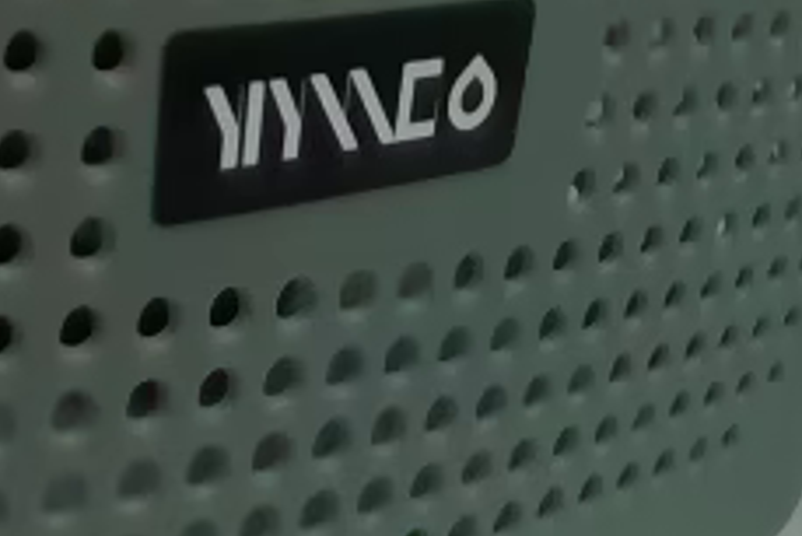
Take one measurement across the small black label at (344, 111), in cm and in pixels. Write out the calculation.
True size: about 2.1 cm
Edge pixels: (335, 20), (352, 191)
Apparent size = sqrt((352 - 335)^2 + (191 - 20)^2) = 172 px
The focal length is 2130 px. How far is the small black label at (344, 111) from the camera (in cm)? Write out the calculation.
Depth = focal length * true size / apparent size = 2130 * 2.1 / 172 = 26.0 cm
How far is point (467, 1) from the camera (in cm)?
25.6
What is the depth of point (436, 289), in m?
0.28
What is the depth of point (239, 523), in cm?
26.8
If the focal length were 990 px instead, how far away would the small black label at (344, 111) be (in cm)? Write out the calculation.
Depth = focal length * true size / apparent size = 990 * 2.1 / 172 = 12.1 cm
